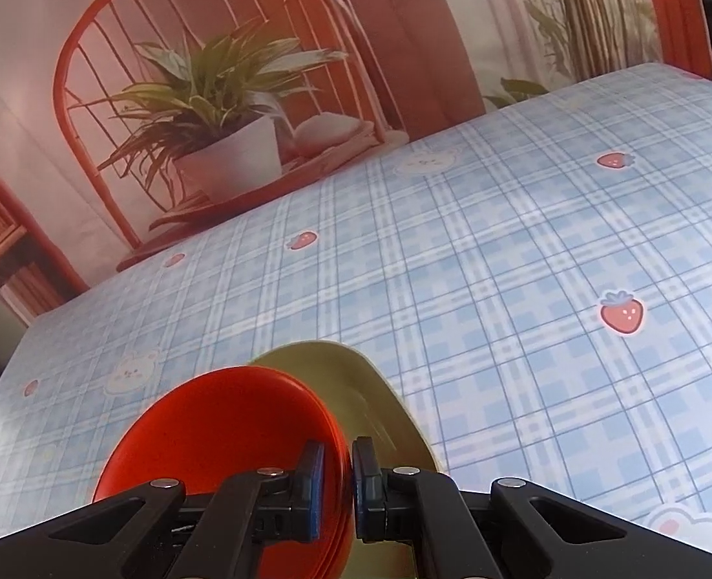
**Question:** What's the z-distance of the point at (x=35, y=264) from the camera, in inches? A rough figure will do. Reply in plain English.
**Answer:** The point at (x=35, y=264) appears at a camera distance of 27 in.

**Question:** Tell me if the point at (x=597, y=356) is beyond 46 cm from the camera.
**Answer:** No.

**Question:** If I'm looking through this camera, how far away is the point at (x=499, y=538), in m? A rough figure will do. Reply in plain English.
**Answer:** The camera is separated from the point at (x=499, y=538) by 0.08 m.

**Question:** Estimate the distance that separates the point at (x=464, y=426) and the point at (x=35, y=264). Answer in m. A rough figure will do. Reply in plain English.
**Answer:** The distance separating the point at (x=464, y=426) and the point at (x=35, y=264) is roughly 0.74 m.

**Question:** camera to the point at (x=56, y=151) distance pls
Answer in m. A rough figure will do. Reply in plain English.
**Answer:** The point at (x=56, y=151) appears at a camera distance of 0.57 m.

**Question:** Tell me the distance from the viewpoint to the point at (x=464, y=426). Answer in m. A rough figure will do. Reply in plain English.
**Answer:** The range from the camera to the point at (x=464, y=426) is 0.23 m.

